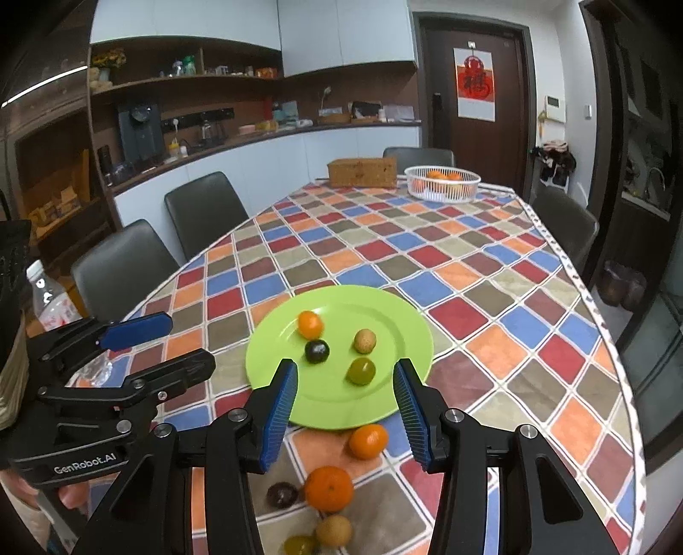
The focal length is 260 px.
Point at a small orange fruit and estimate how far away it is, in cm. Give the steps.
Pixel: (310, 323)
Edge pixels: (296, 325), (323, 325)
Size in pixels = 323 - 296 = 27 px
True size ≈ 3.3 cm
Distance from the camera = focal length * true size / size in pixels = 260 * 3.3 / 27 = 31.8 cm
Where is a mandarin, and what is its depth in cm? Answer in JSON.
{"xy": [329, 488], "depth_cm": 16.0}
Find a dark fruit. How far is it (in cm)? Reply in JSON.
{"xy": [282, 494], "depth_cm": 16.4}
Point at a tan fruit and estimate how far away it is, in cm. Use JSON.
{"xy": [365, 340], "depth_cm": 29.3}
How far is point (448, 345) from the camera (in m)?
0.305
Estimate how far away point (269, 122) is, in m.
1.789
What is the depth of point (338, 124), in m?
1.695
